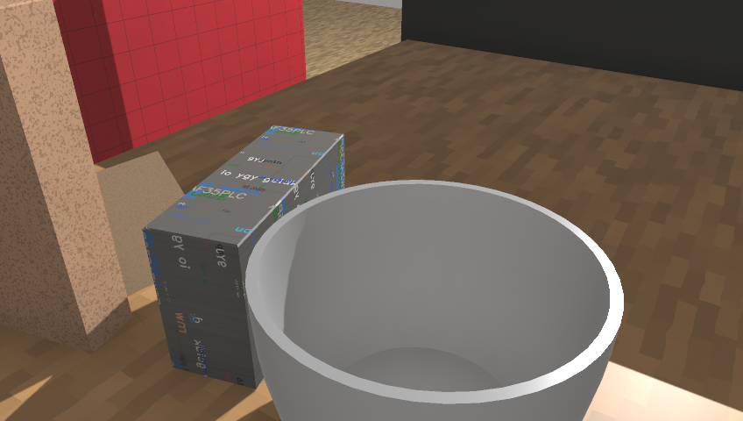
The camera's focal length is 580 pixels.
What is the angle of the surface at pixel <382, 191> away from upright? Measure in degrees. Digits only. 1
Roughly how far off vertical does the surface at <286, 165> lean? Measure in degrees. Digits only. 90
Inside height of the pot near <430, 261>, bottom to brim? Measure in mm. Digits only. 93
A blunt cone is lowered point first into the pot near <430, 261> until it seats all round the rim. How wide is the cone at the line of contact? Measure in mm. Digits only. 140
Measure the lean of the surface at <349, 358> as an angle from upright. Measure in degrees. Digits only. 26
